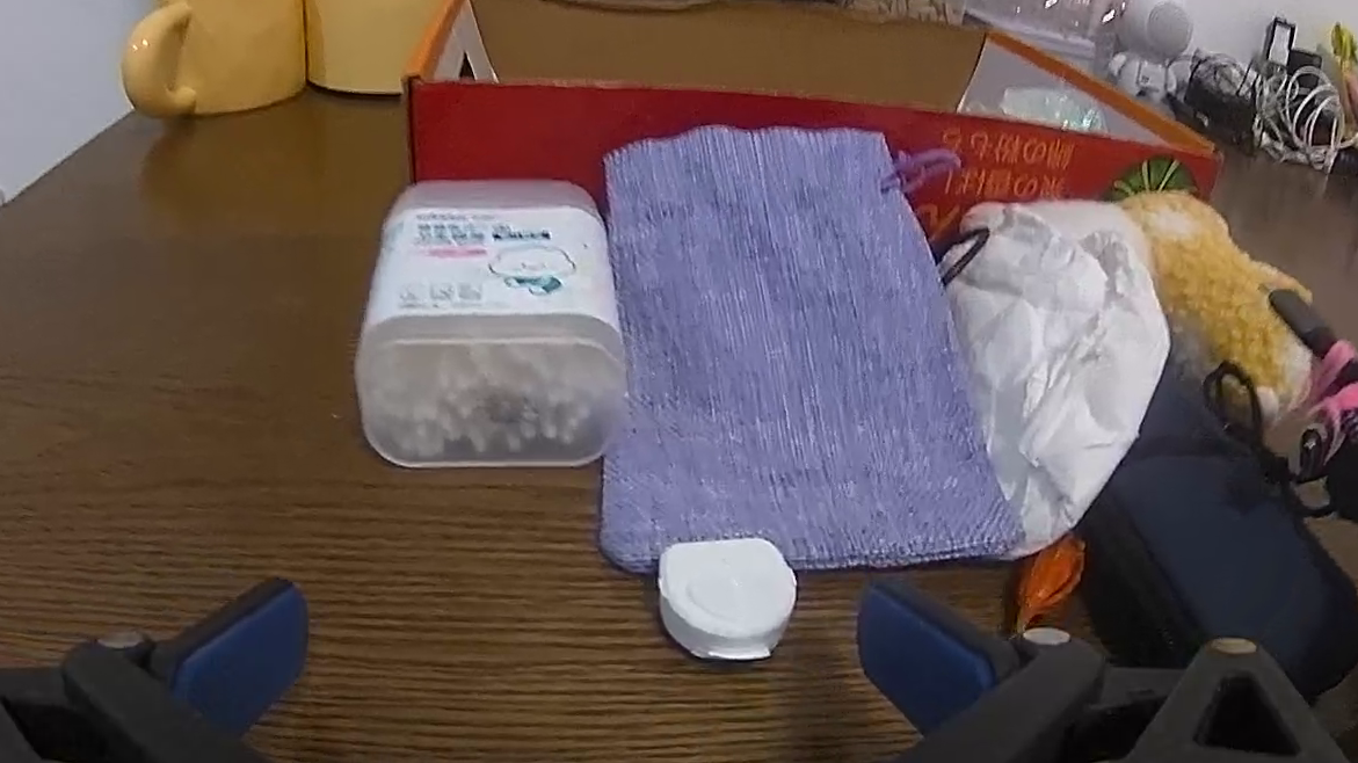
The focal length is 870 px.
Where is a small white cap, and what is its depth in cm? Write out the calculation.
Position in the image: (727, 595)
Endpoints: (659, 600), (796, 600)
Span in pixels = 796 - 659 = 137 px
Actual span ≈ 2.8 cm
Depth = focal length * actual span / span in pixels = 870 * 2.8 / 137 = 17.8 cm
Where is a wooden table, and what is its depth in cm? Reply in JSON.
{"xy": [45, 435], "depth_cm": 21.9}
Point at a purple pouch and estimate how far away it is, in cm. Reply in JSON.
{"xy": [786, 354], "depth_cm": 22.6}
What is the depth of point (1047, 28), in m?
0.64
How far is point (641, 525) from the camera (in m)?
0.19
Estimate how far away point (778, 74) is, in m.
0.49
